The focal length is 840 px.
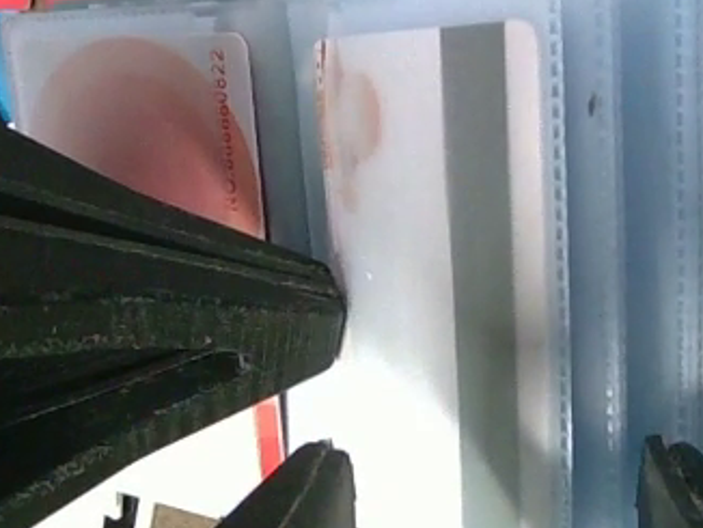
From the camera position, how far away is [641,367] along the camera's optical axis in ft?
0.298

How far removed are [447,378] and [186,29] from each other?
7.1 centimetres

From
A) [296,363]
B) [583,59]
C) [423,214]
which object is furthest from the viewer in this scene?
[296,363]

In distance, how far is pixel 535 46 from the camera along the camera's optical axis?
8.4cm

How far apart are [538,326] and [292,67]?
2.49 inches

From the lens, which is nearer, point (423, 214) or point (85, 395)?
point (423, 214)

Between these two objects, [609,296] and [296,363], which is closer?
[609,296]

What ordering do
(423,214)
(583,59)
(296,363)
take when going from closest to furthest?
1. (583,59)
2. (423,214)
3. (296,363)

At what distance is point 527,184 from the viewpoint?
8.9 centimetres

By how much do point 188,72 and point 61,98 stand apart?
0.118 ft

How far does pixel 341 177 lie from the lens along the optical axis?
12.5 centimetres

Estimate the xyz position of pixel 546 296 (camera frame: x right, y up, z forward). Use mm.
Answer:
(21, -4, 90)

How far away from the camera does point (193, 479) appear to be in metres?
0.169

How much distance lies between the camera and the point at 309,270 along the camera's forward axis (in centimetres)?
13.3

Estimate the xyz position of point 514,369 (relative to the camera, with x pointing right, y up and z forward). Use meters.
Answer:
(0.019, -0.012, 0.097)

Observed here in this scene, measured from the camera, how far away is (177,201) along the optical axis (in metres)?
0.150

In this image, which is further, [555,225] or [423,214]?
[423,214]

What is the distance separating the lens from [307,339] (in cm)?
13.1

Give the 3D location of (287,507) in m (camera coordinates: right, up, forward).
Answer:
(-0.005, -0.022, 0.080)

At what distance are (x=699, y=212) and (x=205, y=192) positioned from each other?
0.085 meters

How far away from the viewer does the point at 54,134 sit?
0.551ft

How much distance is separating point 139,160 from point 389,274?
0.189 ft
